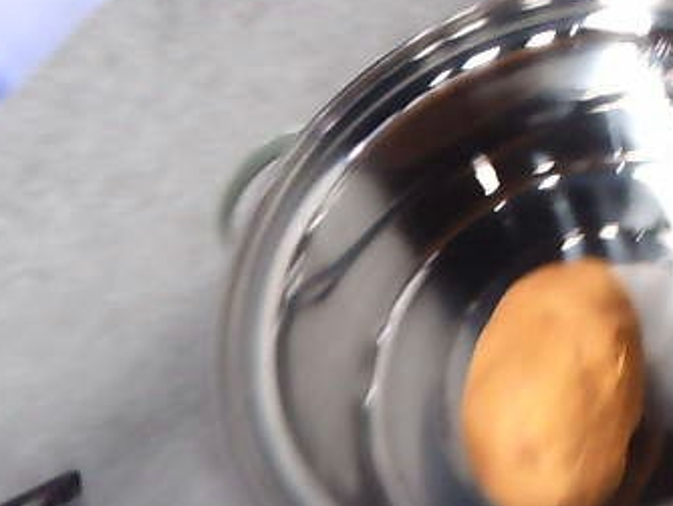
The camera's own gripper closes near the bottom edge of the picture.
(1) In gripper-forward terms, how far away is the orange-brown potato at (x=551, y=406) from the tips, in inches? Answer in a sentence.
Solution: Only counting the approach direction, the orange-brown potato at (x=551, y=406) is forward of the fingertip plane by 6.0 inches.
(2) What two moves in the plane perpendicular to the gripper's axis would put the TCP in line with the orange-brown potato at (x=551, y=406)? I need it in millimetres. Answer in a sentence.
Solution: It's 47 millimetres to the right and 61 millimetres down in the gripper's frame.
